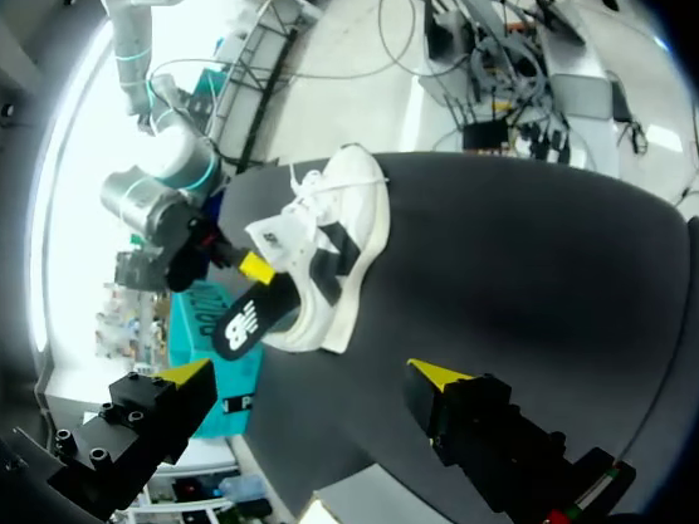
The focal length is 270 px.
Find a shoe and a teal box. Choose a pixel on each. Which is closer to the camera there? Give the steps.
Shoe: at (328, 235), depth ≈ 31.6 cm
Teal box: at (198, 307), depth ≈ 63.5 cm
Comparison: 31.6 < 63.5
Closer: shoe
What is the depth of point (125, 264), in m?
2.278
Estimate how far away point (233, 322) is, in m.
0.335
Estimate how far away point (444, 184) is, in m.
0.264
